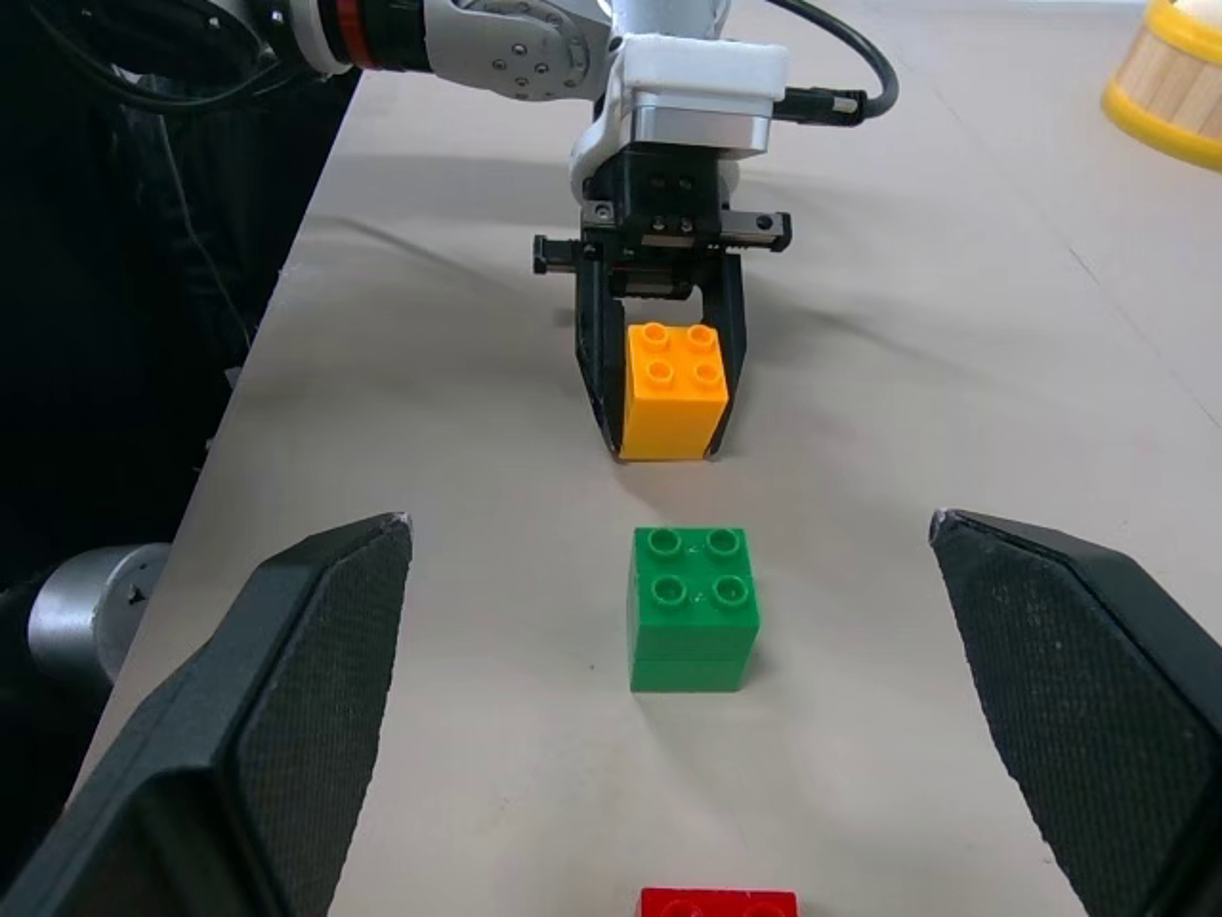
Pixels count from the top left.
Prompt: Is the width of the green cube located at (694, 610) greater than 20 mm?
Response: Yes

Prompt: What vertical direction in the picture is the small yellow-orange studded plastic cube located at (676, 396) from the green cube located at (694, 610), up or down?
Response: Up

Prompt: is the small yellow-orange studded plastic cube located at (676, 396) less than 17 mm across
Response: No

